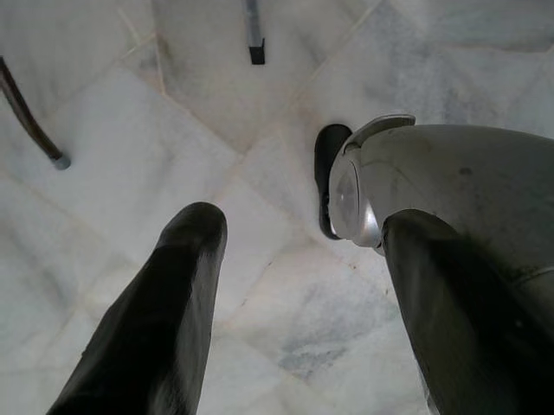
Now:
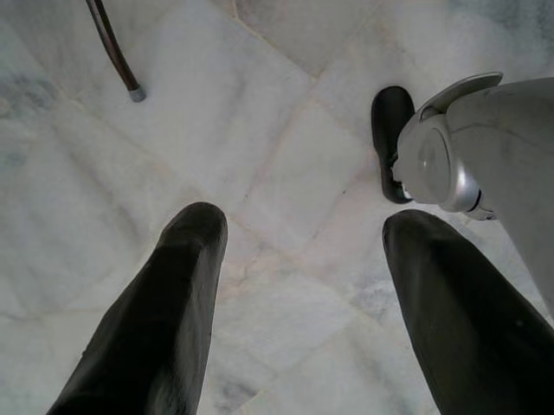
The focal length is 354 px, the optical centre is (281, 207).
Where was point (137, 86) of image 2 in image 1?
[59, 154]
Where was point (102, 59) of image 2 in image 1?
[22, 124]
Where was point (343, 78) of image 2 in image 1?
[269, 156]
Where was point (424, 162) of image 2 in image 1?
moved
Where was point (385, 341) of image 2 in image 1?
[313, 400]
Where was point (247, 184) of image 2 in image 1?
hidden
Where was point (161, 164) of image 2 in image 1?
[87, 231]
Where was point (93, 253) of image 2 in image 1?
[16, 316]
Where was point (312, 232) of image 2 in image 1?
[240, 299]
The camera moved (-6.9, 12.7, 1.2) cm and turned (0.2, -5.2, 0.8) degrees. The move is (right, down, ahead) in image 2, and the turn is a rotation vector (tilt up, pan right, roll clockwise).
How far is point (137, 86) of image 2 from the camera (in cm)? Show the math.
Match in image 1: (59, 154)
Lens distortion: small
Corrected for the turn = (59, 154) rotated by (-0.2, 5.2, -0.8) degrees = (101, 161)
Parallax in y = 161 − 86 = 75 px
Pixels from centre = 161 − 207 = -46 px
Depth = (focal length × move down − pixels from centre × move ahead) ÷ parallax = (354 × 12.7 − (-46) × 1.2) ÷ 75 = (4495.8 − (-55.2)) ÷ 75 = 4551 ÷ 75 = 60.7 cm
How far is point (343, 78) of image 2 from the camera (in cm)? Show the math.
Match in image 1: (269, 156)
Lens distortion: small
Corrected for the turn = (269, 156) rotated by (-0.2, 5.2, -0.8) degrees = (300, 157)
Parallax in y = 157 − 78 = 79 px
Pixels from centre = 157 − 207 = -50 px
Depth = (focal length × move down − pixels from centre × move ahead) ÷ parallax = (354 × 12.7 − (-50) × 1.2) ÷ 79 = (4495.8 − (-60)) ÷ 79 = 4555.8 ÷ 79 = 57.7 cm
